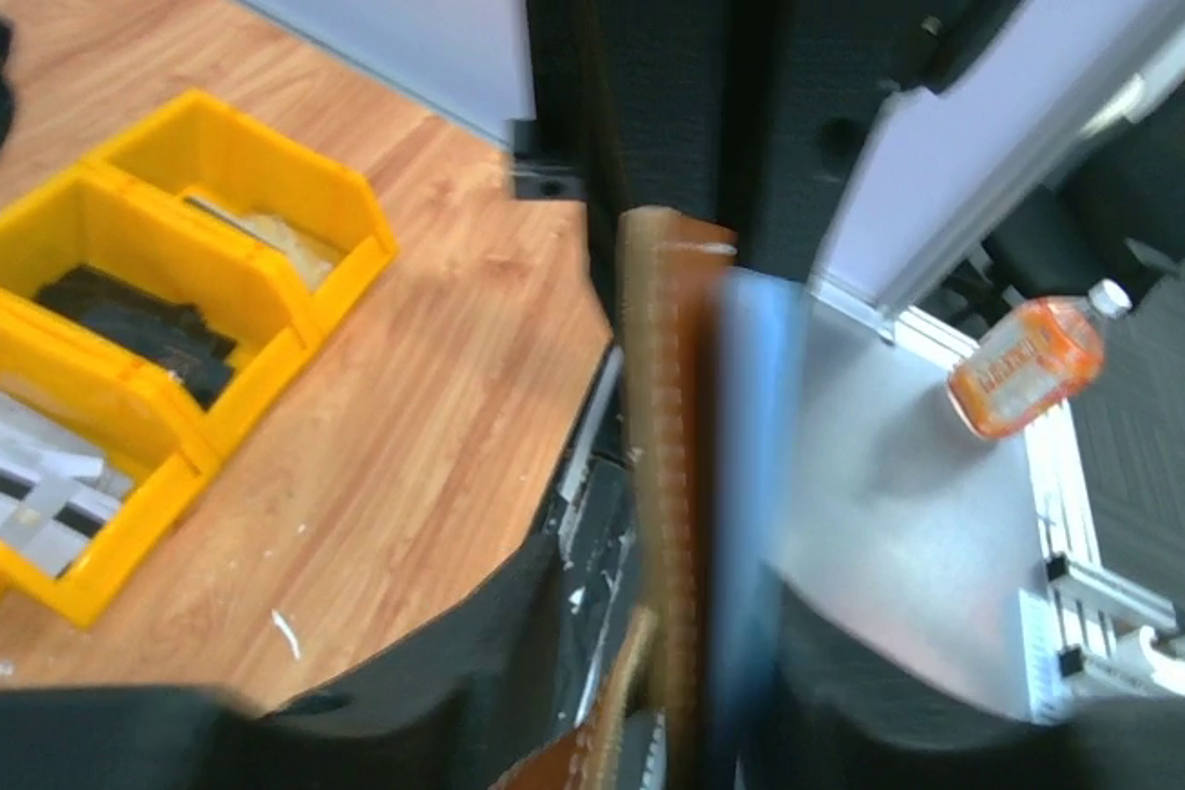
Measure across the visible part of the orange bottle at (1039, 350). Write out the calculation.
True size ≈ 10.8 cm
Opposite edges: (1013, 309), (1069, 396)
Apparent size = √((1069 − 1013)² + (396 − 309)²) = 103 px
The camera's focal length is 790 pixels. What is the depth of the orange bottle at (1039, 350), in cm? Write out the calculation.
Depth = focal length × true size ÷ apparent size = 790 × 10.8 ÷ 103 = 82.8 cm
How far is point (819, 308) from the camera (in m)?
0.905
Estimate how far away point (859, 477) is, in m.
0.771
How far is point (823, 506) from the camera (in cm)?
72.7
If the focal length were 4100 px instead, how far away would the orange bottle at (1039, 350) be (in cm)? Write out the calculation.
Depth = focal length × true size ÷ apparent size = 4100 × 10.8 ÷ 103 = 429.9 cm
